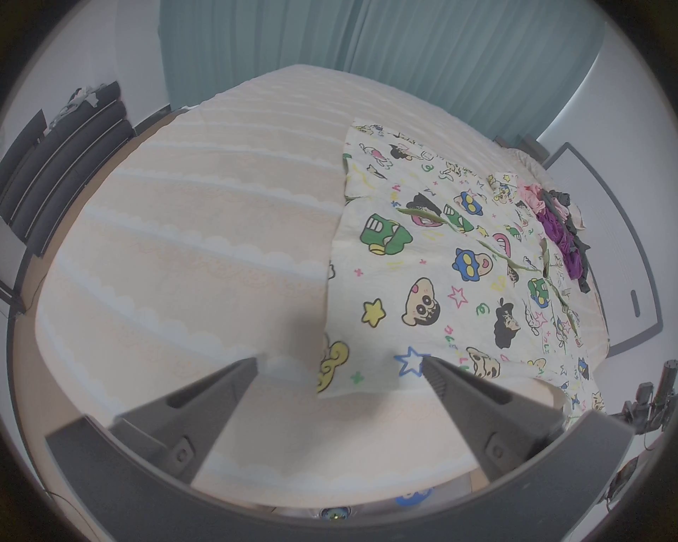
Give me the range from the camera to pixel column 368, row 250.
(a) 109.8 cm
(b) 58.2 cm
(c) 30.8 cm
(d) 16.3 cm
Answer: d
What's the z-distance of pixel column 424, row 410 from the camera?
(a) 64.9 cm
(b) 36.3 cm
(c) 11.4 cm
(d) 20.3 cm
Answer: c
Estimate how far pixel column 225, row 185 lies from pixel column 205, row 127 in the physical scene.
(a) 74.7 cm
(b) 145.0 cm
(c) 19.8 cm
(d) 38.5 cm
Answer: c
